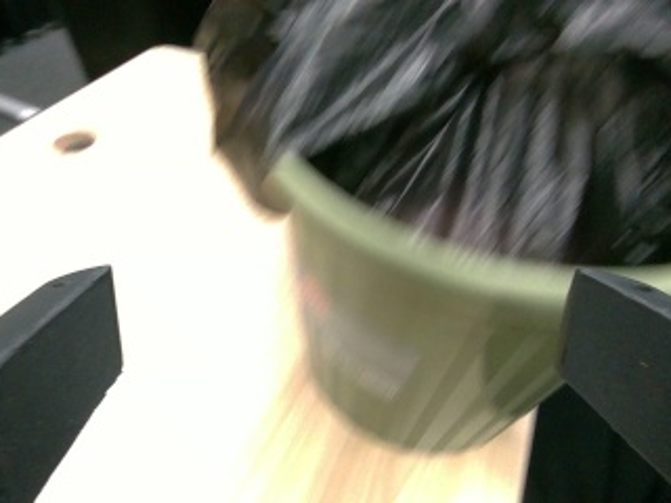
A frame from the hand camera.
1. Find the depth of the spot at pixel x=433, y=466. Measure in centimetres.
28.8
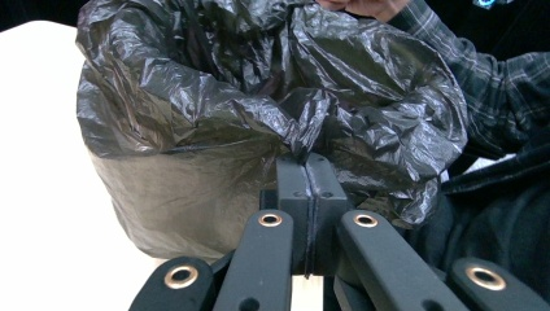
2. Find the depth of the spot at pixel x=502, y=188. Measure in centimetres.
38.5
